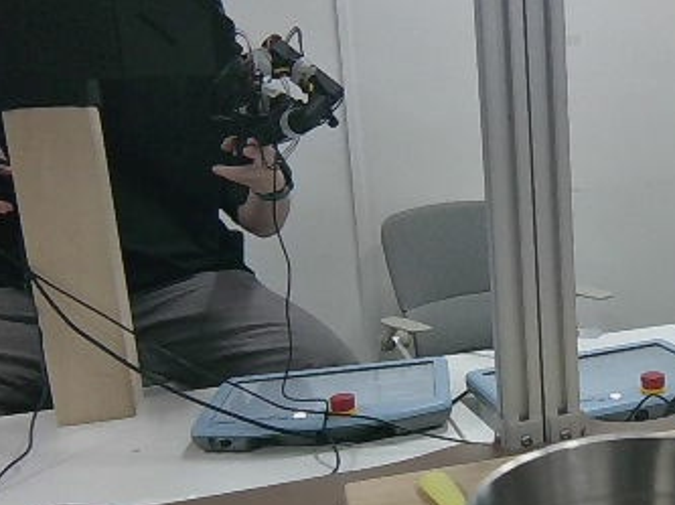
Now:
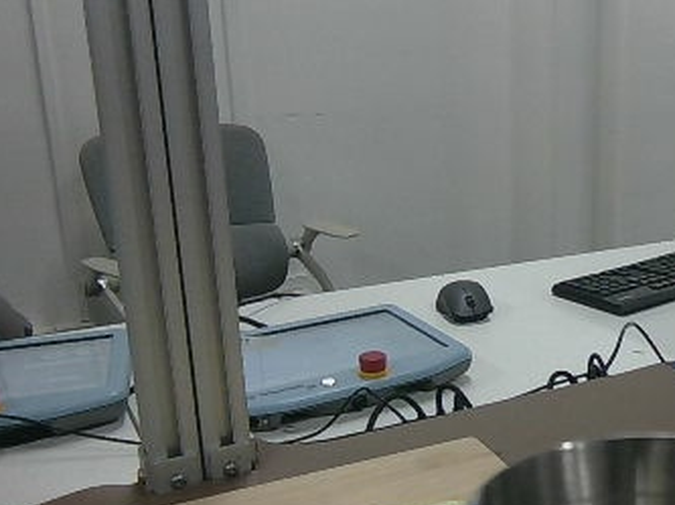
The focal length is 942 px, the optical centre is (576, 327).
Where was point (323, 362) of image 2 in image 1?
[608, 382]
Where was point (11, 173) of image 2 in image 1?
[324, 247]
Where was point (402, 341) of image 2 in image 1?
[674, 367]
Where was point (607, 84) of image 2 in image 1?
out of view
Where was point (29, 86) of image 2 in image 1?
[341, 173]
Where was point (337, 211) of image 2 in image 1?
[594, 276]
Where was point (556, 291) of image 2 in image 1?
out of view
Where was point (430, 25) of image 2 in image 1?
out of view
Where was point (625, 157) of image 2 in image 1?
out of view
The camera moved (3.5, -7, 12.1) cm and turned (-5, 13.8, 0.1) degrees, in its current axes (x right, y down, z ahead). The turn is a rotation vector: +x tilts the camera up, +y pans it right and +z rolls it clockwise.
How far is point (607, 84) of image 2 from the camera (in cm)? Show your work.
Match in image 1: out of view, so can't triangulate
Depth: about 259.3 cm
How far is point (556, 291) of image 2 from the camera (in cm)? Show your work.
Match in image 1: out of view, so can't triangulate
Depth: about 137.8 cm
